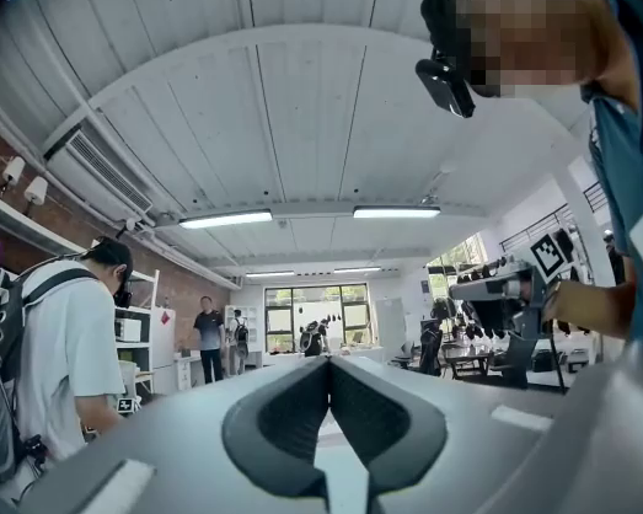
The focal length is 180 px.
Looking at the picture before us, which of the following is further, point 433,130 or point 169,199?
point 169,199

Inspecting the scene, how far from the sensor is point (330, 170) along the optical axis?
2035 mm

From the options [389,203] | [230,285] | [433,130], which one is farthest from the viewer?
[230,285]

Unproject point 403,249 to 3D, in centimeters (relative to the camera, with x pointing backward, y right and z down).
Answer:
(-445.4, 208.6, -22.1)

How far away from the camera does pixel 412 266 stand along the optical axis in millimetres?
5111

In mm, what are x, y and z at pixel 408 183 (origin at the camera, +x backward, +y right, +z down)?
(-2243, 1145, -987)

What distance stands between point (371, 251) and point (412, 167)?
8.773 ft

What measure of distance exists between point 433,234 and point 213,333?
15.812ft

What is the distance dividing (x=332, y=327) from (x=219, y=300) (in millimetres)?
3462

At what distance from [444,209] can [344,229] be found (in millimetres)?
1748

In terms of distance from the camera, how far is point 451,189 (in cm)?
230.5

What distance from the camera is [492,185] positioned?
211.2cm

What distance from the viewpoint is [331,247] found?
13.623ft

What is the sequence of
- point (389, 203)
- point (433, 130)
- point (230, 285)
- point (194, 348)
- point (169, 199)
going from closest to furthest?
point (433, 130) < point (169, 199) < point (389, 203) < point (194, 348) < point (230, 285)

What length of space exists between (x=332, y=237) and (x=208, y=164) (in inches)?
99.01

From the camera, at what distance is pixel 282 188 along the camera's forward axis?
7.450 feet

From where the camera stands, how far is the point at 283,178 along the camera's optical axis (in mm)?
2110

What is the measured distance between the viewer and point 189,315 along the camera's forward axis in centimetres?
365.3

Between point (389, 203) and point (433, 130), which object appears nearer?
point (433, 130)

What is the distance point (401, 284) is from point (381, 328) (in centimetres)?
153.2

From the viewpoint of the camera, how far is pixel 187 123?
127.1 centimetres

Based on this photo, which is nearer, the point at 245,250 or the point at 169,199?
the point at 169,199

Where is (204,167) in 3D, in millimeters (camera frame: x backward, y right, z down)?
(-1784, -1289, -997)
